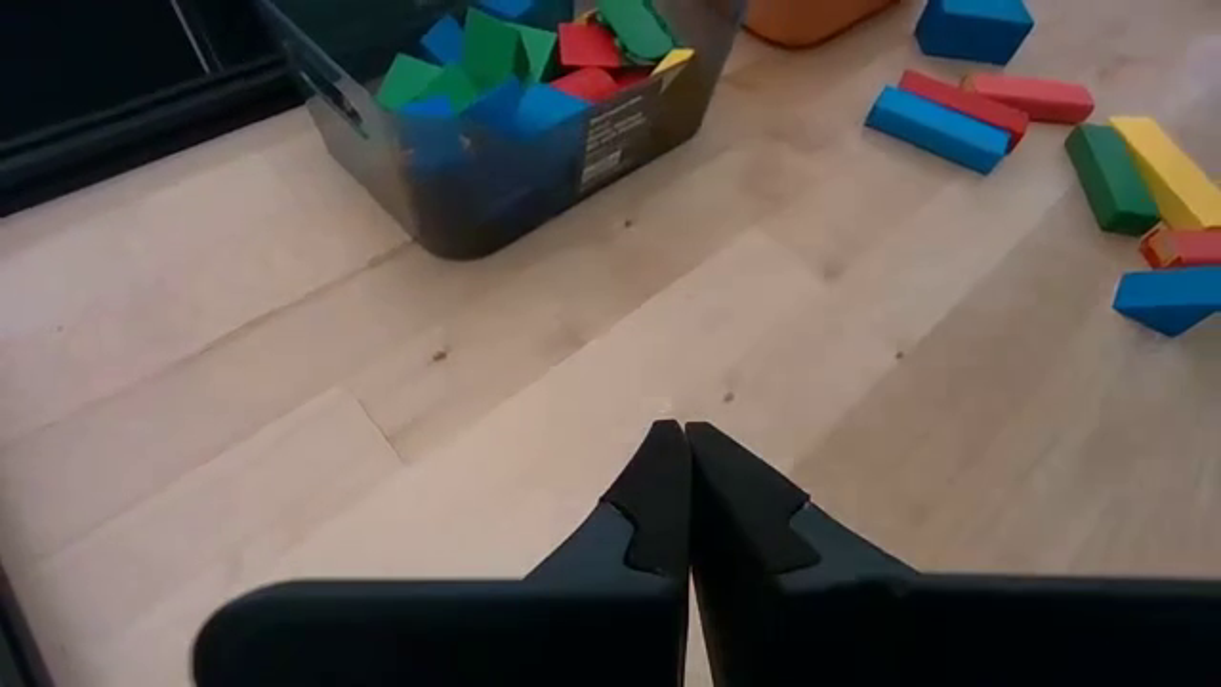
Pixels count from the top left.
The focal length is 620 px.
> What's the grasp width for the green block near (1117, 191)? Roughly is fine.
3cm
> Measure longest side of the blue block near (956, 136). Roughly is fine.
7cm
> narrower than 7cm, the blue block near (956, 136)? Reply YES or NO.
YES
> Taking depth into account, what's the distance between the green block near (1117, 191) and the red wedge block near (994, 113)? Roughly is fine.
8cm
